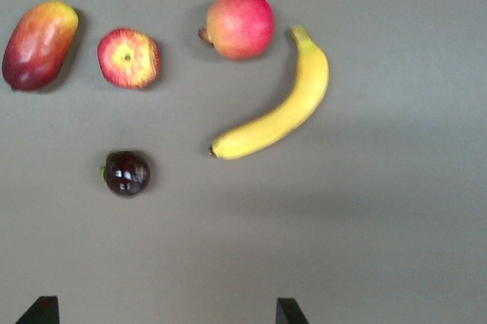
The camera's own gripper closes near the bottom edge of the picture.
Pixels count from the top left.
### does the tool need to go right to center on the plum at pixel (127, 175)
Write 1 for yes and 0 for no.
0

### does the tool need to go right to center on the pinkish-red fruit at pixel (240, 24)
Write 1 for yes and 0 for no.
1

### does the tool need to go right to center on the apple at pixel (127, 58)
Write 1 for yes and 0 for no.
0

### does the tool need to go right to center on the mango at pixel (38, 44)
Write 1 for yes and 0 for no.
0

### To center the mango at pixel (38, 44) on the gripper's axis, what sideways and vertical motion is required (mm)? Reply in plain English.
The sideways and vertical offset from the gripper's axis to the mango at pixel (38, 44) is 168 mm to the left and 195 mm up.

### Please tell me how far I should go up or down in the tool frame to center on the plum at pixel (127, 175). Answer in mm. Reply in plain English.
The gripper's vertical error to the plum at pixel (127, 175), expressed in its own frame, is 39 mm up.

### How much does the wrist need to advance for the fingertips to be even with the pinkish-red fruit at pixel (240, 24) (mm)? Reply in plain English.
For the fingertips to be even with the pinkish-red fruit at pixel (240, 24), the arm must advance 257 mm.

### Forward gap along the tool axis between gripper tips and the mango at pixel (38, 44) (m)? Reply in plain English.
The approach-axis offset between the TCP and the mango at pixel (38, 44) is 0.283 m.

